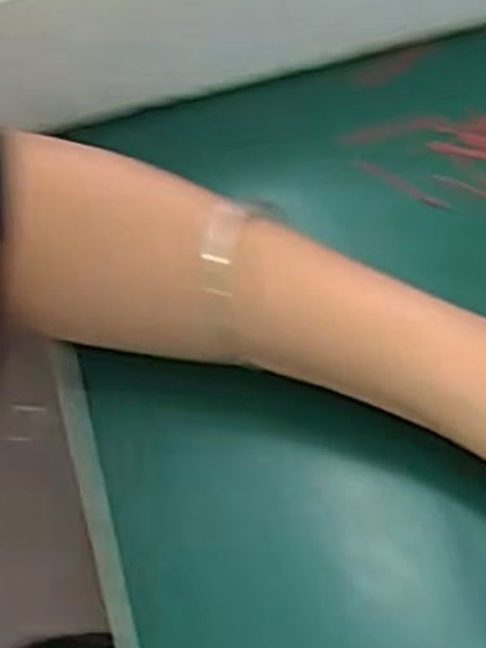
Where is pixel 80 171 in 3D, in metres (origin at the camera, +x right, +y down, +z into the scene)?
(-0.057, -0.054, 0.328)

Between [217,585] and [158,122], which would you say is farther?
[158,122]

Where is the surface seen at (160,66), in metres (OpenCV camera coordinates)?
(-0.036, -0.113, 0.403)

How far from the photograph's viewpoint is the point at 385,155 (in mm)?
390

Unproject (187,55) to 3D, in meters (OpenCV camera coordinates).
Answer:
(-0.025, -0.117, 0.400)

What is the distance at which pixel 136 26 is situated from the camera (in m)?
0.38

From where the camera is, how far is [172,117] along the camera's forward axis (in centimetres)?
42.1

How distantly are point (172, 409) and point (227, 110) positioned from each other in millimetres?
146

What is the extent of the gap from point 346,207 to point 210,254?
0.09 meters

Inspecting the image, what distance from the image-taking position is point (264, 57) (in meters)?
0.41

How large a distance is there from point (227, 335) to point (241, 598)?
0.09 m

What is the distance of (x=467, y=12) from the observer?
40.8 cm

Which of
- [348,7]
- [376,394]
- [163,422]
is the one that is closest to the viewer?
[376,394]

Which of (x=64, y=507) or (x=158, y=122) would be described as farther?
(x=64, y=507)

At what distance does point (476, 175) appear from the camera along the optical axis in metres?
0.38

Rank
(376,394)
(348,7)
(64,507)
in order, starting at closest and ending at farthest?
(376,394) < (348,7) < (64,507)

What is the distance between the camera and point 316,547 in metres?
0.32

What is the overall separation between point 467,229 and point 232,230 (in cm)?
10.7

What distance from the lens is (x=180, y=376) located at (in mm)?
352

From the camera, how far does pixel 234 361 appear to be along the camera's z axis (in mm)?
333

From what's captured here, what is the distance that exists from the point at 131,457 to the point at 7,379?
2.851ft

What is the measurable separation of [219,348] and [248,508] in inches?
2.21

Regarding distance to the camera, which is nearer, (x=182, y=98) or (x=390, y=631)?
(x=390, y=631)
